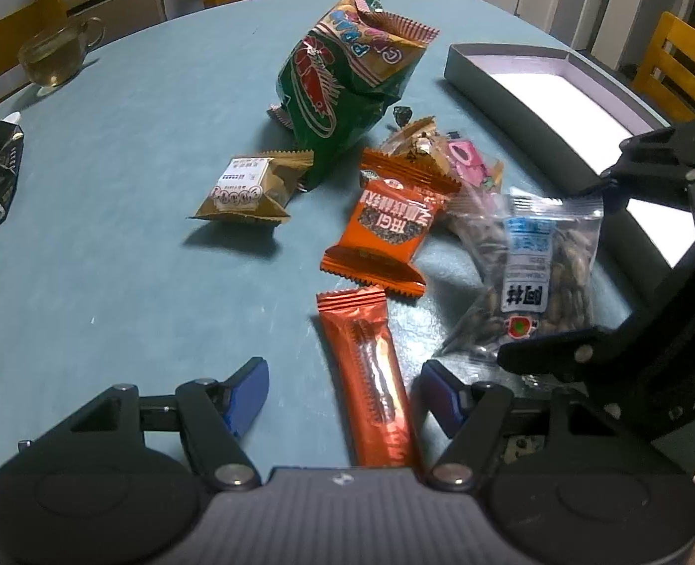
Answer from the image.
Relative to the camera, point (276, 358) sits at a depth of 16.7 centimeters.
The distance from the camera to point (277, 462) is 14.2 centimeters.
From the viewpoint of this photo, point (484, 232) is 16.7 centimeters away.
